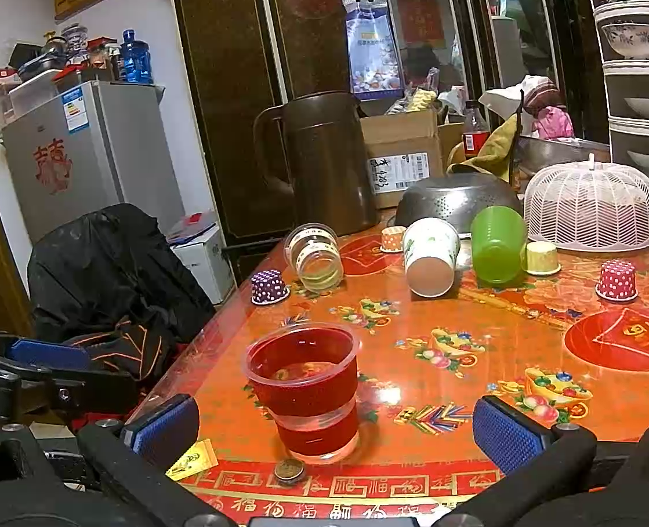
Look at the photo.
(1) I want to know how far point <434, 323> is from the camera.
Solution: 39 cm
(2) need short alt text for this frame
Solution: Gripper facing cups on a festive tabletop
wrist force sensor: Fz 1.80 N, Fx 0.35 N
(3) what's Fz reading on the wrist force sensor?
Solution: Fz is reading 1.80 N.
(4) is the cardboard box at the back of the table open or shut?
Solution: Open
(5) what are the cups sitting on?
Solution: They're on a glossy orange-red table covering with festive patterns and Chinese characters.
(6) Depth of the white paper cup at <430, 256> from the viewer?
Solution: 42 cm
